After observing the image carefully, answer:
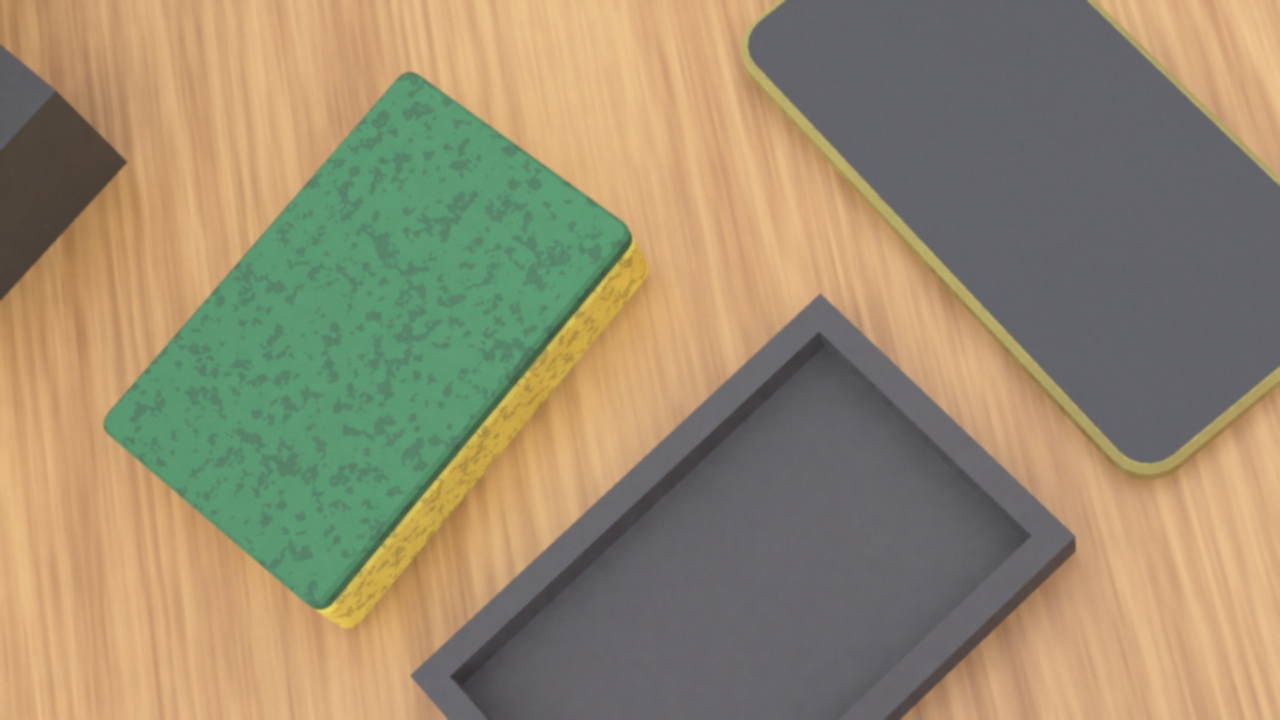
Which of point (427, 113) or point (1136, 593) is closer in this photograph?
point (1136, 593)

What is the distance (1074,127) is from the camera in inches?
20.48

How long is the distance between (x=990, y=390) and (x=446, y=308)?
0.13 meters

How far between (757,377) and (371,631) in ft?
0.35

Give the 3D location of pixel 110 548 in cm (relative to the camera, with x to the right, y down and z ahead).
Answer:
(-12.8, 4.6, 54.2)

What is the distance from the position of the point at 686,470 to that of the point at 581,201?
6.7 centimetres

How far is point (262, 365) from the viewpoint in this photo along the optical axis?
1.706ft

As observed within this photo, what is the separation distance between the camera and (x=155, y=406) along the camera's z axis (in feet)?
1.71

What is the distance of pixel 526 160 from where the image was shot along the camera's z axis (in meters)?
0.52

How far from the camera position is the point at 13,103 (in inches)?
21.16

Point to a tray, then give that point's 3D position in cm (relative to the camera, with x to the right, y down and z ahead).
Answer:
[767, 559], at (2.9, 4.5, 50.6)

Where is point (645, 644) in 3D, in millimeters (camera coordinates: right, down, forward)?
(1, 64, 506)

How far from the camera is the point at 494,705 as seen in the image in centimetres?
50.8

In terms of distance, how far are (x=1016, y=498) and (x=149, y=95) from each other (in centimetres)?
24.9

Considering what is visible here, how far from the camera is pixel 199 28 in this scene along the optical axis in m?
0.58

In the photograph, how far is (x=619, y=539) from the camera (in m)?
0.52

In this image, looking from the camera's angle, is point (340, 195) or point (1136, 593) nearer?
point (1136, 593)
